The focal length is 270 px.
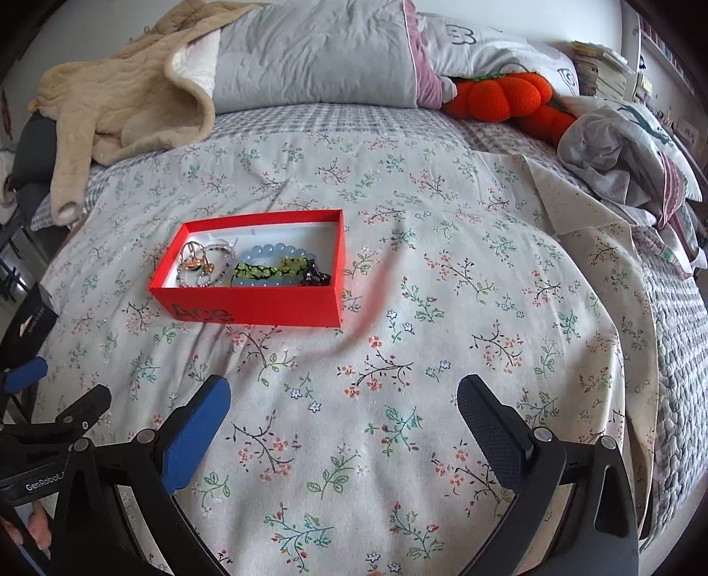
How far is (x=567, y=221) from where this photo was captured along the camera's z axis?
1.002 ft

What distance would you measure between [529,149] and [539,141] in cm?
14.5

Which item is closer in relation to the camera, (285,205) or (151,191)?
(285,205)

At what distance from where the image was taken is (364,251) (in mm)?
287

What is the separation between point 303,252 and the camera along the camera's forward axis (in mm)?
230

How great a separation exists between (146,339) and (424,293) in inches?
11.45

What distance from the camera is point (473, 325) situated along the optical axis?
0.754ft

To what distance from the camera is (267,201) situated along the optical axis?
1.186 ft

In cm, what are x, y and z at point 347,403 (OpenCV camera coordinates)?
(0.1, 7.9, 19.6)

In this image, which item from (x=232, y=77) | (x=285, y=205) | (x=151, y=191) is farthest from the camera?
(x=232, y=77)

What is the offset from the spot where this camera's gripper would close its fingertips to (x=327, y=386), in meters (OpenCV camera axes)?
(-0.015, 0.031, 0.073)

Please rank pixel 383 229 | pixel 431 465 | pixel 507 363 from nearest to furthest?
pixel 431 465, pixel 507 363, pixel 383 229

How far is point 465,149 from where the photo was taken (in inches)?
15.97

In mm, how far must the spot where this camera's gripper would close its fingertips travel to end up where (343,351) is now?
89

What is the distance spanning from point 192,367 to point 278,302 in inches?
4.25

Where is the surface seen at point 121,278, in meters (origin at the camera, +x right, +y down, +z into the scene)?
(-0.312, -0.028, 0.281)

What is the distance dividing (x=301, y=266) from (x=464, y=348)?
0.505 ft

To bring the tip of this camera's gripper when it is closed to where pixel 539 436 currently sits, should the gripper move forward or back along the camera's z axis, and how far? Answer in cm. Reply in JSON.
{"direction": "back", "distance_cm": 7.1}

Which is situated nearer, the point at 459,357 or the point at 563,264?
the point at 459,357

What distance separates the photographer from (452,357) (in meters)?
0.213

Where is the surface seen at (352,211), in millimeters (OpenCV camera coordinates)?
(8, -109, 328)

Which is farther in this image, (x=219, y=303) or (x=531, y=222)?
(x=531, y=222)

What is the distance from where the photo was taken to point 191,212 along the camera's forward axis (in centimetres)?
36.6

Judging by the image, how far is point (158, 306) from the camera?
0.846ft

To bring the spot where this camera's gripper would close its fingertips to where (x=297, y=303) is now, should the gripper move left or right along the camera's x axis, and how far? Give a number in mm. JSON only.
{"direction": "left", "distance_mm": 38}

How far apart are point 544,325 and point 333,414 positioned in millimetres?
219

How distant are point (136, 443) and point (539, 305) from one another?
0.325 meters
